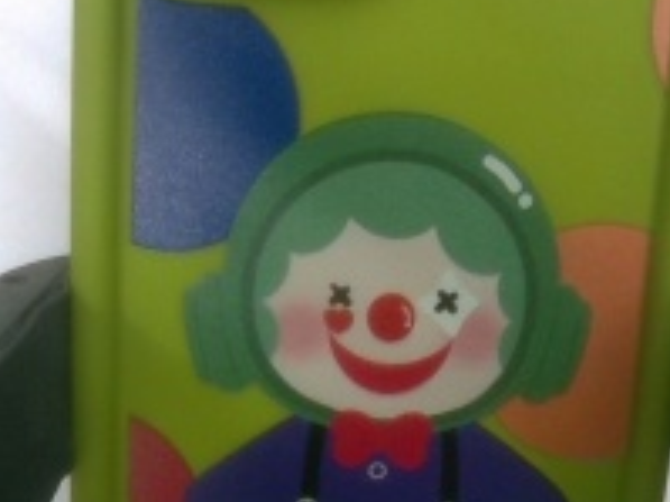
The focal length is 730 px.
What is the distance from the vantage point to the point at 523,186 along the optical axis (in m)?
0.079

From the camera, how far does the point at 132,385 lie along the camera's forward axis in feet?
0.268

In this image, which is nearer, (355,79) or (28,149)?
(355,79)

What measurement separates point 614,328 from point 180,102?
2.10 inches

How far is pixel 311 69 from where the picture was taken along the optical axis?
0.249 feet

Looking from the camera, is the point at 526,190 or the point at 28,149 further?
the point at 28,149

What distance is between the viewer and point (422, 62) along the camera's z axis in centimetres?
7.7

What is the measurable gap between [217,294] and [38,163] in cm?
9.2

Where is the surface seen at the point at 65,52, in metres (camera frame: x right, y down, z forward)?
(-0.060, -0.045, 0.161)

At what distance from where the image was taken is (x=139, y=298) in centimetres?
8.0

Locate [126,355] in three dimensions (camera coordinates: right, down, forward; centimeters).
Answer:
(-2.3, 1.2, 8.1)

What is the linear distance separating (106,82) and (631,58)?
0.180 ft

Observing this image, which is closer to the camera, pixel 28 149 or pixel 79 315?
pixel 79 315

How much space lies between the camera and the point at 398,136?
0.253ft

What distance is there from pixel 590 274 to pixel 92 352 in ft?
0.182

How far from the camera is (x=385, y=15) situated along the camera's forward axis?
0.076 meters

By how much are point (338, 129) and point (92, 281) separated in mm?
31

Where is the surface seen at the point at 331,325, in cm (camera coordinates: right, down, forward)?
(0.0, 0.8, 8.0)

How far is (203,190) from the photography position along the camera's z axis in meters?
0.078

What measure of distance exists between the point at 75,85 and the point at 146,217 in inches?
0.61

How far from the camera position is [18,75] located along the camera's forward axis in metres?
0.158
